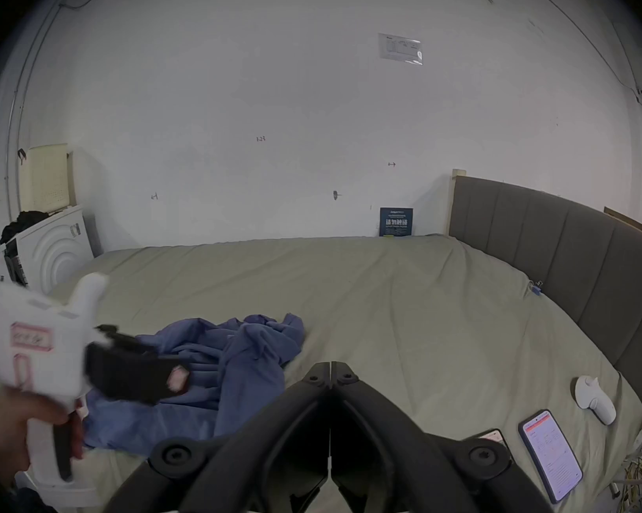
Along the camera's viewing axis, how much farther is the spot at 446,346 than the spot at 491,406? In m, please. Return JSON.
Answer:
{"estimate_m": 0.133}
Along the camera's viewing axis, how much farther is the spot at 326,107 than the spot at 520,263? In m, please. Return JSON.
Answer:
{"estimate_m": 0.355}
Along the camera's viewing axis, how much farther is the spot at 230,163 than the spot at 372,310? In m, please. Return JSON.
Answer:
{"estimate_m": 0.484}
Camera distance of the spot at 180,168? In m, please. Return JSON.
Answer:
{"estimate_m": 0.950}
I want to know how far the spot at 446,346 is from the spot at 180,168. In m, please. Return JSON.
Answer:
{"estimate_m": 1.288}
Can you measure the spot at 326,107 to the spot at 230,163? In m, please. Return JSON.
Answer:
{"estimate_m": 0.518}
